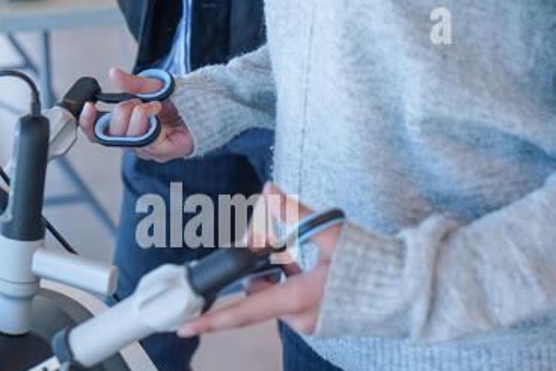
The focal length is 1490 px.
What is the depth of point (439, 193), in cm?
146.8
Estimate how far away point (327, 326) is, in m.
1.30
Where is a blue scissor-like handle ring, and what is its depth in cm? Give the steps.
Pixel: (152, 121)
Opposite edges: (109, 145), (172, 77)
Apparent size = √((172 − 109)² + (145 − 77)²) = 93 px
Physical size ≈ 9.9 cm
Depth = focal length × physical size / apparent size = 1490 × 9.9 / 93 = 158.6 cm
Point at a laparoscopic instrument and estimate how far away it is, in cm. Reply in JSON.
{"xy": [155, 306], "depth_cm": 125.4}
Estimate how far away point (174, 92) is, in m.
1.64
